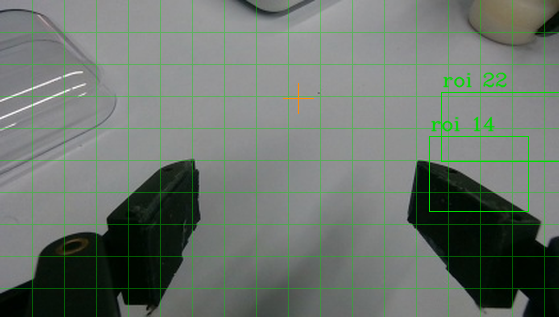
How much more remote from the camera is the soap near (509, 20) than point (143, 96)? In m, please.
0.073

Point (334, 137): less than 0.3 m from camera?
yes

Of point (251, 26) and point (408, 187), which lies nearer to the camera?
point (408, 187)

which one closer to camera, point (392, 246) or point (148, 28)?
point (392, 246)

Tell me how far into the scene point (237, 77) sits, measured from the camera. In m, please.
0.202

